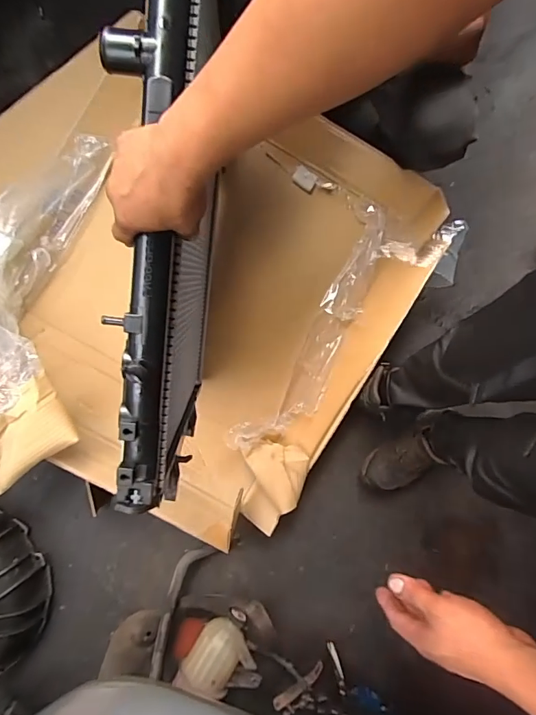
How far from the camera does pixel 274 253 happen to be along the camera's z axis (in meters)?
1.12

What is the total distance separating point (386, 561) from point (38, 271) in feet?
3.65

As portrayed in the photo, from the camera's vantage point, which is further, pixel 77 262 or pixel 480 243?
pixel 480 243

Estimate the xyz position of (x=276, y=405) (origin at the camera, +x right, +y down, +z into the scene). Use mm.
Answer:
(18, 119, 1116)

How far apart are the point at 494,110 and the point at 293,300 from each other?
849mm

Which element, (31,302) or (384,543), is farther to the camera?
(384,543)

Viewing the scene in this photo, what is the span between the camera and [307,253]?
1.14 m

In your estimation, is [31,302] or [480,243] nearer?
[31,302]

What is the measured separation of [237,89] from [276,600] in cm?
111.4

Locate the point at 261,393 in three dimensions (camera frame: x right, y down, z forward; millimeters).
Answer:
(-18, 89, 1114)

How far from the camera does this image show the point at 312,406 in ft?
3.57

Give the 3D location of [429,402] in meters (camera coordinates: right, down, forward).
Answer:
(0.324, 0.089, 0.909)

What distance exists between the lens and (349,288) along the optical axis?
1.07 meters

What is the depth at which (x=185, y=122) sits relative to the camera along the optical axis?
30.5 centimetres

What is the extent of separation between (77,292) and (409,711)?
1300 mm

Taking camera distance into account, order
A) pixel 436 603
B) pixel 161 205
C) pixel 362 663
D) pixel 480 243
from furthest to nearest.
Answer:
pixel 480 243 > pixel 362 663 > pixel 436 603 > pixel 161 205

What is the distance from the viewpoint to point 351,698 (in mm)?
1094

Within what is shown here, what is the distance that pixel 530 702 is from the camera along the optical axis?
0.35m

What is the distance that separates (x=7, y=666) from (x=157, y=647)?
0.33 metres

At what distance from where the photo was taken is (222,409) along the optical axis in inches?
43.12

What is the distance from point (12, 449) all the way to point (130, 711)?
548 millimetres

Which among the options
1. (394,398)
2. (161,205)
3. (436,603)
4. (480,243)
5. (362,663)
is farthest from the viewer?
(480,243)

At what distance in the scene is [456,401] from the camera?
2.951 ft
